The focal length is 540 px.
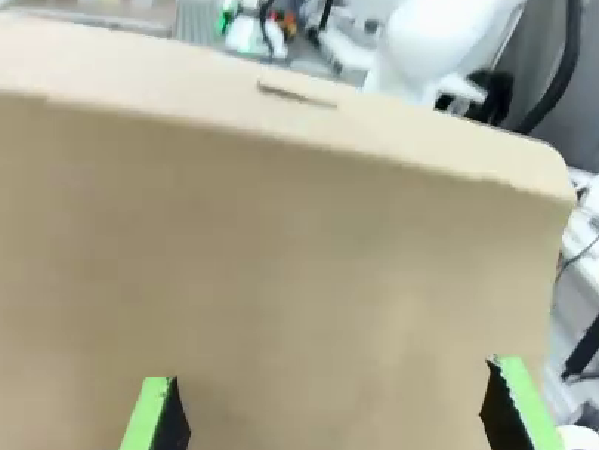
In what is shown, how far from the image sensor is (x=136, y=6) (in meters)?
1.62

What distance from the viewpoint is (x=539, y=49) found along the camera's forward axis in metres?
3.16

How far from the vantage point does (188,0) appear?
2.13m

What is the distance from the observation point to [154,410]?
0.386 feet

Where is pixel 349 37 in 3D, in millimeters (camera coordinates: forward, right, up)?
(2168, 210, 791)

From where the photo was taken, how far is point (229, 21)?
177.3cm

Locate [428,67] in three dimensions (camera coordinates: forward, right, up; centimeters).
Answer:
(68.2, 17.1, 21.1)

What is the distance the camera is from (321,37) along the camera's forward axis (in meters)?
2.03

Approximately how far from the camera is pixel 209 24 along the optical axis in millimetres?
1868

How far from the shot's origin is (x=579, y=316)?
0.79 meters

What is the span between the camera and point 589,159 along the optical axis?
2713 millimetres

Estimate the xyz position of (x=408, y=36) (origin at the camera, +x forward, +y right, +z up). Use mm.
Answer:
(662, 142, 247)
